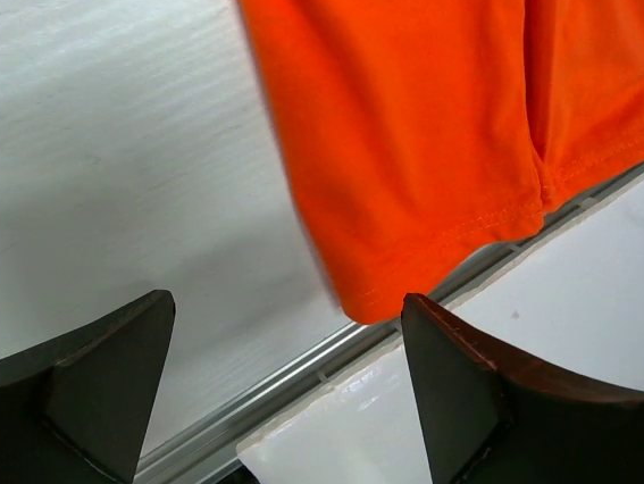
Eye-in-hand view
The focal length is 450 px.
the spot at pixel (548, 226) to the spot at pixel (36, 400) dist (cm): 28.1
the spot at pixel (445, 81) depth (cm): 18.4
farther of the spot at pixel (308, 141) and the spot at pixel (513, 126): spot at pixel (513, 126)
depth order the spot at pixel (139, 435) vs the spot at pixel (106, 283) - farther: spot at pixel (106, 283)
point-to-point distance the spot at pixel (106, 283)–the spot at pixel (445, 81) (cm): 15.2
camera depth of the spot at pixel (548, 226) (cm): 27.9
